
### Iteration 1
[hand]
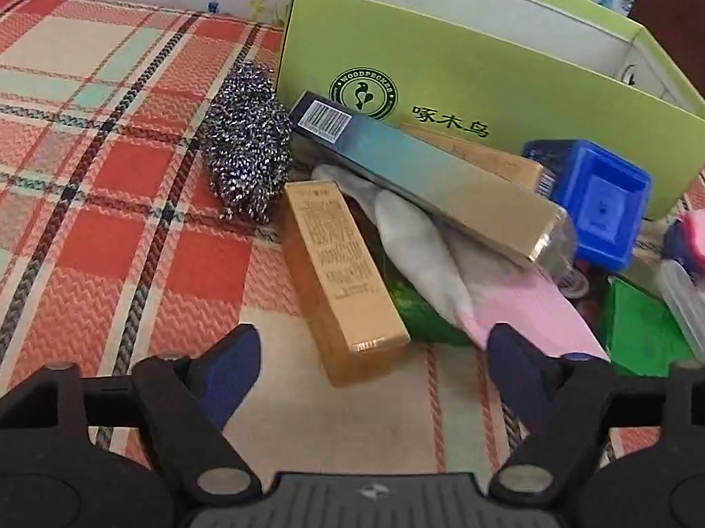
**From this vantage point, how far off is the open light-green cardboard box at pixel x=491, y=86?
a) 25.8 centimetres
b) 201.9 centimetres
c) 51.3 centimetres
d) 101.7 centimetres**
a) 25.8 centimetres


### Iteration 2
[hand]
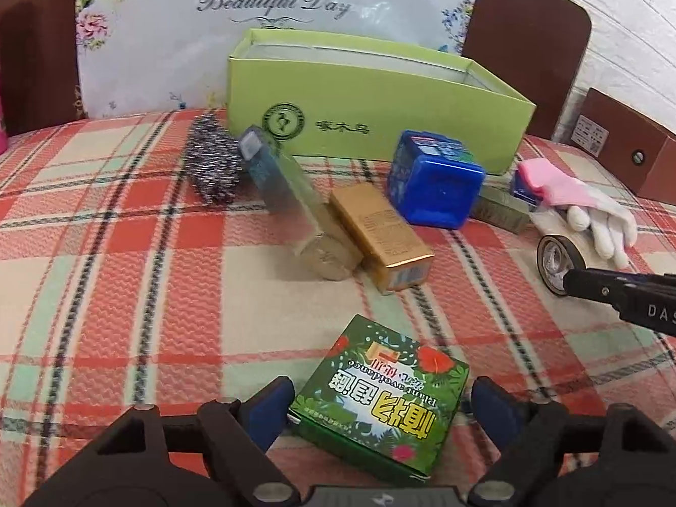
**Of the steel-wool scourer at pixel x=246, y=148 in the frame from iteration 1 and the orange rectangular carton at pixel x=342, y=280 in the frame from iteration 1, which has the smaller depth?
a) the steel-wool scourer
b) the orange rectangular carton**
b) the orange rectangular carton

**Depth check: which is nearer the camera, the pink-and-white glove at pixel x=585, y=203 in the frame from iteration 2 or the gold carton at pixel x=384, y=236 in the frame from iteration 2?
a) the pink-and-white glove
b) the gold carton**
b) the gold carton

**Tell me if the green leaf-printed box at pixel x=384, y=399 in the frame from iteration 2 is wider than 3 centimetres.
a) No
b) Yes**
b) Yes

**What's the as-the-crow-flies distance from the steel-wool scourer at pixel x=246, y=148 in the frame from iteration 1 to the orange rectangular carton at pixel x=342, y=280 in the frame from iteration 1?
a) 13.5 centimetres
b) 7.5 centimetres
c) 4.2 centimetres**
b) 7.5 centimetres

